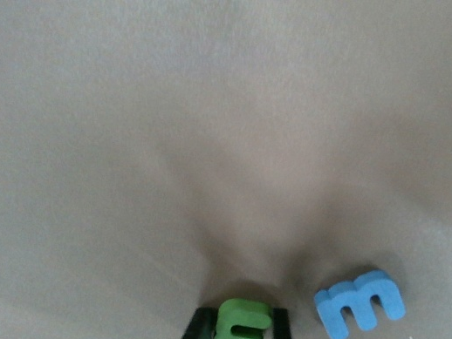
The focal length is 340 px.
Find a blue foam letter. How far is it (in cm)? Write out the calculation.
Pixel: (359, 303)
Edges: (320, 318), (399, 290)
Size in pixels = sqrt((399 - 320)**2 + (318 - 290)**2) = 84 px
Real size ~ 3.6 cm
Distance = focal length * real size / size in pixels = 340 * 3.6 / 84 = 14.6 cm
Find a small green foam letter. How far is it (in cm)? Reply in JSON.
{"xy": [243, 331], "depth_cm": 15.3}
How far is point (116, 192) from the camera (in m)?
0.136
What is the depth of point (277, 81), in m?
0.123
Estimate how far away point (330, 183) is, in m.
0.136
